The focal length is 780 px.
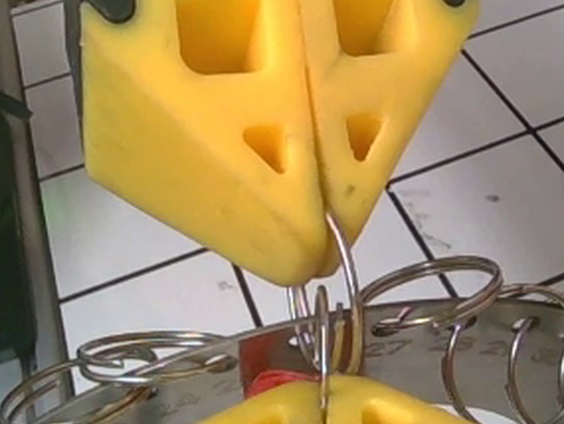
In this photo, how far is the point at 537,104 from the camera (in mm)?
495

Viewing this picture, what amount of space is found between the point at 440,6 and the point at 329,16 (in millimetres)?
15

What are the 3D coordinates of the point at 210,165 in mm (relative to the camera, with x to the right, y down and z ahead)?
(-8, -6, 90)

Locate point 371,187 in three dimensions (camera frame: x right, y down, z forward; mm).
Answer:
(11, -3, 94)

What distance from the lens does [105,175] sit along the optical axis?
0.107m

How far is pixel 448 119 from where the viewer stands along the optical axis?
0.496 meters

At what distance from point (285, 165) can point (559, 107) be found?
0.440 meters

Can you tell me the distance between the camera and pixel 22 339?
0.420 metres

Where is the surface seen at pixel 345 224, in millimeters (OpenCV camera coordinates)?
(8, 1, 93)

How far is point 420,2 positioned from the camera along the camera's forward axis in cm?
9.7

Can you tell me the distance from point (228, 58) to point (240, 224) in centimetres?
2.1

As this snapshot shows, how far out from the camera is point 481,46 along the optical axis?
53.7 centimetres

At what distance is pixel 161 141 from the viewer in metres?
0.093

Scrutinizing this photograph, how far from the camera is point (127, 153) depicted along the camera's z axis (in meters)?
0.100

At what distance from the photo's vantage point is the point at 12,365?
16.55 inches
